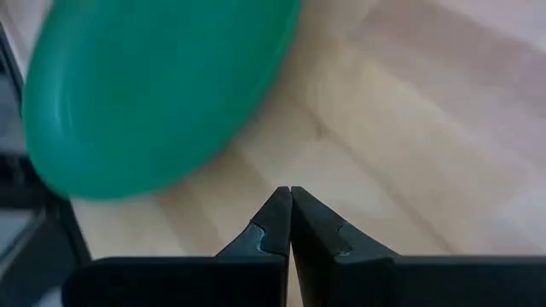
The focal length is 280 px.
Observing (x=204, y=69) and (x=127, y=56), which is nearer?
(x=204, y=69)

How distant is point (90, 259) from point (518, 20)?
0.298 m

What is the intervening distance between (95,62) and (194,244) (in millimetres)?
191

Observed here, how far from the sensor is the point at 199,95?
19.0 cm

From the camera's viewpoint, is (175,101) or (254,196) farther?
(175,101)

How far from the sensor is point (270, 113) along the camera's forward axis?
172mm

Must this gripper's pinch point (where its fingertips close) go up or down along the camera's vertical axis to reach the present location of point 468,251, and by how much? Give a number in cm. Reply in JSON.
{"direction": "down", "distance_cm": 2.3}

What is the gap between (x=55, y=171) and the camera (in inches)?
7.93

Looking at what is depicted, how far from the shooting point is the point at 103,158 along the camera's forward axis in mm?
210

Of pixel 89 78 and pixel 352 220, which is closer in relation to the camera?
pixel 352 220

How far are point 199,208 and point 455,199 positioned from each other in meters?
0.140

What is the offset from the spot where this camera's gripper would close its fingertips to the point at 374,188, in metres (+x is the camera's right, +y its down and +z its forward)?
(0.040, 0.000, 0.027)

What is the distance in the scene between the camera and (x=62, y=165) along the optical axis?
0.208 meters

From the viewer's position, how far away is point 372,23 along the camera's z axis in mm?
158

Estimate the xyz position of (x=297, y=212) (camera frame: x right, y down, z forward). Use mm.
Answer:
(8, 19, 85)

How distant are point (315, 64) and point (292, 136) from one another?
46 mm

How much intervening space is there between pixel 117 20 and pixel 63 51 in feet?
0.186

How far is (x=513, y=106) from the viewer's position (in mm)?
121

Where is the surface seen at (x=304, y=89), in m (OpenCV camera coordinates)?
(0.020, -0.037, 0.166)

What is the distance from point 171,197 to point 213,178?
36 millimetres

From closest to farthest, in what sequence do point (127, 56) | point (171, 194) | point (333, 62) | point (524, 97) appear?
point (524, 97) < point (333, 62) < point (171, 194) < point (127, 56)

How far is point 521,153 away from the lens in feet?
0.379

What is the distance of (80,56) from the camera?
0.252m

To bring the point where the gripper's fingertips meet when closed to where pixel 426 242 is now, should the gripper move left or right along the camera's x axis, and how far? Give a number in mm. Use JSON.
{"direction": "right", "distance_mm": 58}

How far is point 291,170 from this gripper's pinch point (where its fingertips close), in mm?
49

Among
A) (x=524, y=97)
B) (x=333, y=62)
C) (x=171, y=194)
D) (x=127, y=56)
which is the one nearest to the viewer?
(x=524, y=97)

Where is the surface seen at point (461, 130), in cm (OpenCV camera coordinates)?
(8.7, -0.9, 12.7)
